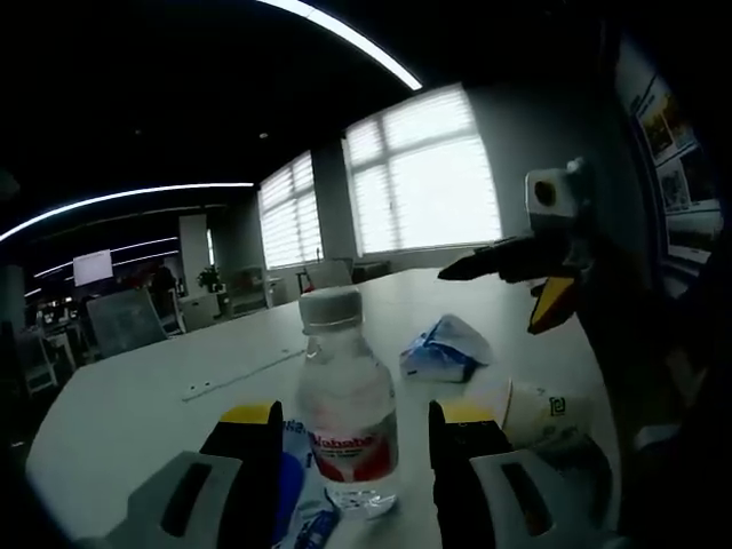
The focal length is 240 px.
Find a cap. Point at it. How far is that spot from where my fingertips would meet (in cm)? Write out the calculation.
Where the fingertips would meet: pixel (358, 384), depth ≈ 12.4 cm
Cap: pixel (328, 309), depth ≈ 10.8 cm
Forward = object depth - fingertip depth = 10.8 - 12.4 = -1.6 cm
Right of the fingertips ≈ -1.3 cm
Down from the fingertips ≈ -4.2 cm
Distance = sqrt(forward^2 + right^2 + down^2) = sqrt((-1.6)^2 + (-1.3)^2 + (-4.2)^2) = 4.7 cm
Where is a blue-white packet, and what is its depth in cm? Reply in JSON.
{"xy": [446, 353], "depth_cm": 32.3}
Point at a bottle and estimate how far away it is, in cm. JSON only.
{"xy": [347, 405], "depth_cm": 10.6}
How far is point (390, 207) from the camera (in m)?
2.673
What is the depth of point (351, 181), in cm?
290.7
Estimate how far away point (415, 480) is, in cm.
16.1
